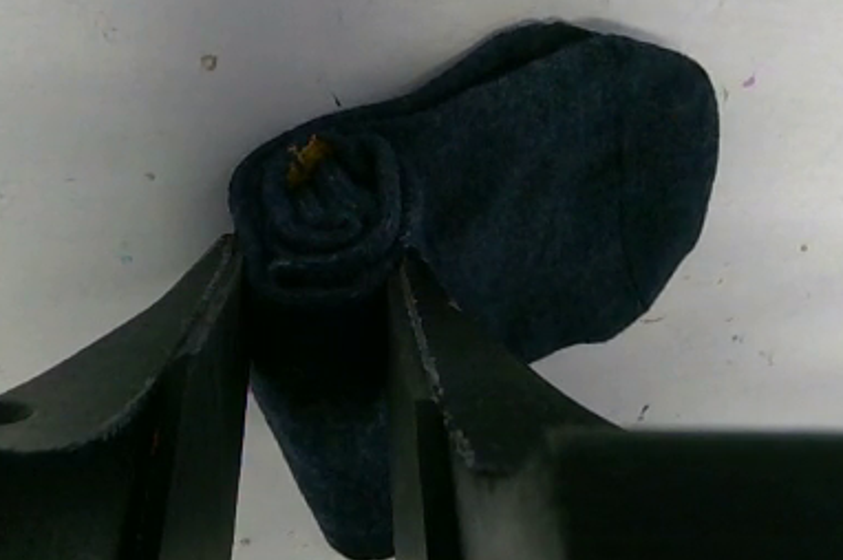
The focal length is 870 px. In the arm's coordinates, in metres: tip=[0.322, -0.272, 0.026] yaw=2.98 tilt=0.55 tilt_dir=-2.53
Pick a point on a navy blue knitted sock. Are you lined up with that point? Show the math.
Navy blue knitted sock: at (543, 173)
Where the gripper would land: (322, 258)
Gap right in the image ~ 0.050 m
Gap up in the image ~ 0.002 m
Image right, in the arm's axes = (cos(yaw), sin(yaw)) = (cos(2.98), sin(2.98)) = (-0.987, 0.161)
Image up, in the arm's axes = (-sin(yaw), cos(yaw)) = (-0.161, -0.987)
Move = gap right * image right + gap up * image up = 0.050 * (-0.987, 0.161) + 0.002 * (-0.161, -0.987) = (-0.050, 0.006) m
New position = tip + move = (0.322, -0.272) + (-0.050, 0.006) = (0.272, -0.266) m
Distance to move = sqrt((-0.050)**2 + 0.006**2) = 0.050 m
Lined up (within 0.02 m)? 0.050 >= 0.02, so no
